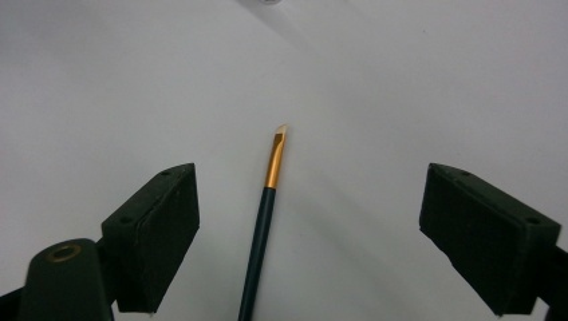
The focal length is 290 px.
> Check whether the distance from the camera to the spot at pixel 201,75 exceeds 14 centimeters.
Yes.
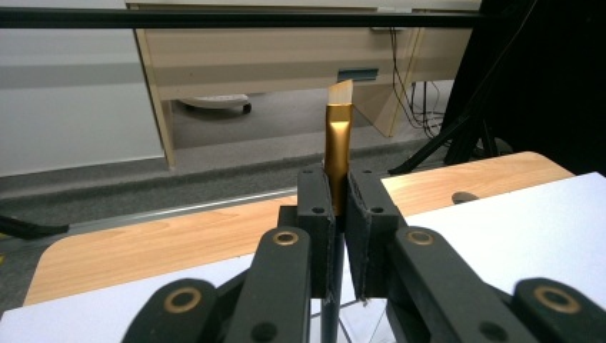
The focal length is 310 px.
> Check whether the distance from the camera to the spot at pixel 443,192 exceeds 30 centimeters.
Yes.
